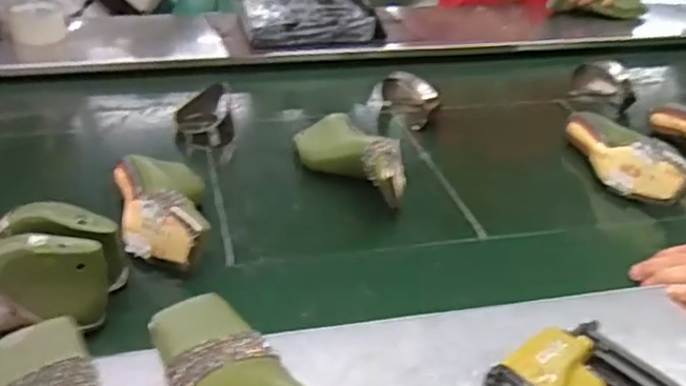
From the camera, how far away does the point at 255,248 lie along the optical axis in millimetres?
796

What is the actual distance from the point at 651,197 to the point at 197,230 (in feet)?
1.93

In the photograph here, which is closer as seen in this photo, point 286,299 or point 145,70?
point 286,299

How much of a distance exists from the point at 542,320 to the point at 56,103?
947 millimetres

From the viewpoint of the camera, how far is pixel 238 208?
0.84 meters

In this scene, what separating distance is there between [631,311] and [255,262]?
0.40 meters

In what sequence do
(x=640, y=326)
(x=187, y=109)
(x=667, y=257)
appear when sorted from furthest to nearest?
(x=187, y=109), (x=667, y=257), (x=640, y=326)

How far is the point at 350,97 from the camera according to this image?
1397mm

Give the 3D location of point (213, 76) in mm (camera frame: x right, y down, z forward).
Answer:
(-257, -231, 1319)

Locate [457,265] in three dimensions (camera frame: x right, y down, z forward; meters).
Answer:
(0.140, 0.089, 0.827)

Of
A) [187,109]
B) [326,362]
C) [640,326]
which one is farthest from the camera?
[187,109]

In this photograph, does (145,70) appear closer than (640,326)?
No

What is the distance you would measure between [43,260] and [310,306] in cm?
26.4

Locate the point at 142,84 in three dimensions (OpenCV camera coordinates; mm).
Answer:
(-389, -211, 1292)

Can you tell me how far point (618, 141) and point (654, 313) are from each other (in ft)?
1.10

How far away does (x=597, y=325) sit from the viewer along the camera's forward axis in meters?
0.62

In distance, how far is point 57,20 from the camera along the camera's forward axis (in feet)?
3.95

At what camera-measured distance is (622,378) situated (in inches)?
22.80

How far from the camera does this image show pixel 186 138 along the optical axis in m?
1.00

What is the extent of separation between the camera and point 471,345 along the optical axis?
0.61 m

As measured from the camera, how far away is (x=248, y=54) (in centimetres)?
122.5

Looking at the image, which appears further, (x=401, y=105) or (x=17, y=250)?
(x=401, y=105)

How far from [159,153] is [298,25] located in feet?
1.18
